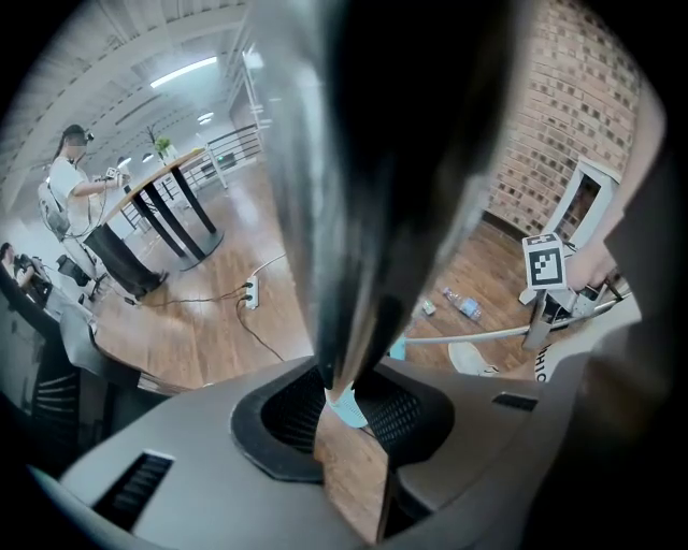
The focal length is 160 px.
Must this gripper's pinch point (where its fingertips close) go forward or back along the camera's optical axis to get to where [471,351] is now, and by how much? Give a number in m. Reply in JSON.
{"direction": "forward", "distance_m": 0.429}

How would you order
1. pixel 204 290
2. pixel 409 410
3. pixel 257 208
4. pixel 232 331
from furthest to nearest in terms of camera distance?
pixel 257 208, pixel 204 290, pixel 232 331, pixel 409 410

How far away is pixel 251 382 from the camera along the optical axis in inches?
2.44

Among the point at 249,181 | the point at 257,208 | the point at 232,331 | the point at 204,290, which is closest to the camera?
the point at 232,331

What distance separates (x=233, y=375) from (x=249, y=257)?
765 mm

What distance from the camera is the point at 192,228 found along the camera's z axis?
5.215ft

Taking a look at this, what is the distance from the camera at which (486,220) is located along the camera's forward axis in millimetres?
1052

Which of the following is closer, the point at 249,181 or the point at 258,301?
the point at 258,301

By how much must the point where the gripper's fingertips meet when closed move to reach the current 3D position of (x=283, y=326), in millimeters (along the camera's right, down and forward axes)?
(-285, 207, 612)

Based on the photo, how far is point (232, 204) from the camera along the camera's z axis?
177.4 cm

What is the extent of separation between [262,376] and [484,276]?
109.2 cm

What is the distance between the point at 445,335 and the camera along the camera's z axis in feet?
1.98

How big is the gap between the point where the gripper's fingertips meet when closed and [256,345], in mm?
750

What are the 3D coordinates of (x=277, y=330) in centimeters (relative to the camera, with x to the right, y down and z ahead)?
(-30.1, 27.9, 70.9)

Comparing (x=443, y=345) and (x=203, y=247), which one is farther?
(x=203, y=247)

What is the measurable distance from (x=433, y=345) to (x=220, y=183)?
13.936ft

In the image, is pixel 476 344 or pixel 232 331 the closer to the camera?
pixel 476 344

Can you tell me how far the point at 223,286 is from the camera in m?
0.92

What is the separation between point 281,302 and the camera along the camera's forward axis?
2.639 ft

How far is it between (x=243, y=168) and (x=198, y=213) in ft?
9.86

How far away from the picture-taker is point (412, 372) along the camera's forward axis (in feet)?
0.23

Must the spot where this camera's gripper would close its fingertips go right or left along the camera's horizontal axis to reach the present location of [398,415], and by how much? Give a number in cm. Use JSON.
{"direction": "right", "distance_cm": 1.9}

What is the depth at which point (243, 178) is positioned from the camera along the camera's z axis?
2.52m

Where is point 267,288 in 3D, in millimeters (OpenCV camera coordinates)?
(-424, 98, 871)

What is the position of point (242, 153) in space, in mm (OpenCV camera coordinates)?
(-2537, -3024, 3209)

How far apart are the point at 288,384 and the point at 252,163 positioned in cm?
481.8

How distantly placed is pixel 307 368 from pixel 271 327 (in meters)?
0.75
